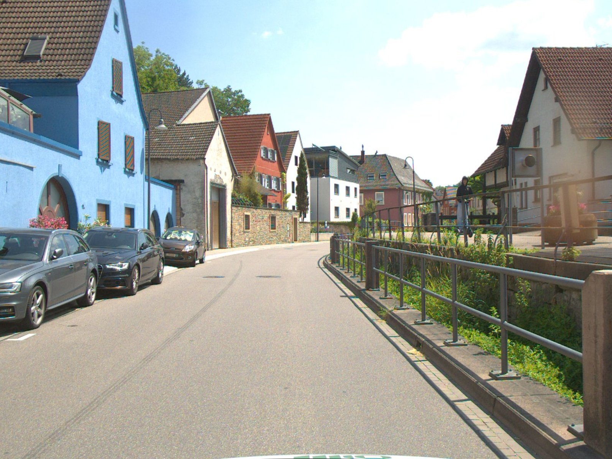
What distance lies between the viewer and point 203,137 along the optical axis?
4035 cm

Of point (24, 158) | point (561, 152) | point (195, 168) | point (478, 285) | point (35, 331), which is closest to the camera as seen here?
point (35, 331)

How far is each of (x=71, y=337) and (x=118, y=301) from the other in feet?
14.1

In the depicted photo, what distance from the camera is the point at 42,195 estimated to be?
19.0 meters

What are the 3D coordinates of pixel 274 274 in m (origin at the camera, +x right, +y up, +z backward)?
(-1.06, -1.47, -21.01)

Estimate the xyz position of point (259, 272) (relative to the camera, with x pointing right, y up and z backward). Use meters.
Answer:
(-1.65, -1.47, -21.94)

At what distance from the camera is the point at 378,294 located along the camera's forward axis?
13.6m

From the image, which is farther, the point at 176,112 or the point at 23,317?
the point at 176,112

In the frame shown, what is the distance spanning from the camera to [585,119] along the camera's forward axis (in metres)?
27.8

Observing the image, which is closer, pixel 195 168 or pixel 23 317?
pixel 23 317

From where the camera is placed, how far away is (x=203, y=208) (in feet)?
126

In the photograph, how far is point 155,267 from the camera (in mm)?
16479

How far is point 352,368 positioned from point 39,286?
5322mm

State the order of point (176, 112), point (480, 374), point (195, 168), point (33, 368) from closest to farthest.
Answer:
1. point (480, 374)
2. point (33, 368)
3. point (195, 168)
4. point (176, 112)

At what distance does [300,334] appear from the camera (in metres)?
9.14

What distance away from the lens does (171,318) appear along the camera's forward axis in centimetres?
1042

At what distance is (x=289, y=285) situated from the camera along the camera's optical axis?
17298 millimetres

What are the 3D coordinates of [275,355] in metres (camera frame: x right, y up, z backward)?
(-0.37, -1.47, -7.62)

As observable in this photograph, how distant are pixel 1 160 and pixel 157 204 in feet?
57.2

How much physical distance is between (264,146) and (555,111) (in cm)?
3148

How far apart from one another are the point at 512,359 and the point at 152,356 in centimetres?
421

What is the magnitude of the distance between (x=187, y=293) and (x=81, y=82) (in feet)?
37.4

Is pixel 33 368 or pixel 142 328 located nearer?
pixel 33 368
